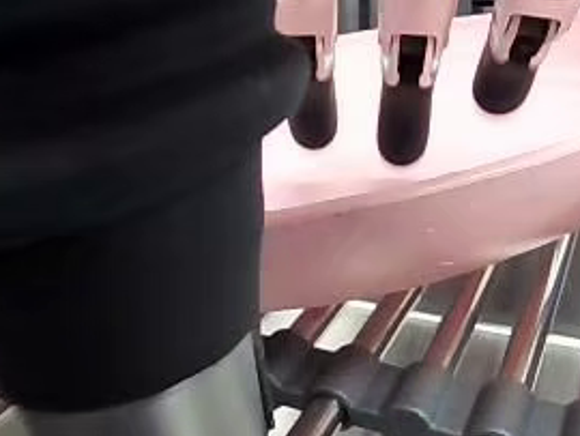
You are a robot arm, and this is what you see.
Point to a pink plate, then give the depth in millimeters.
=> x=503, y=183, 103 mm
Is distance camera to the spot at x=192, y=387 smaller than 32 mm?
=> No.
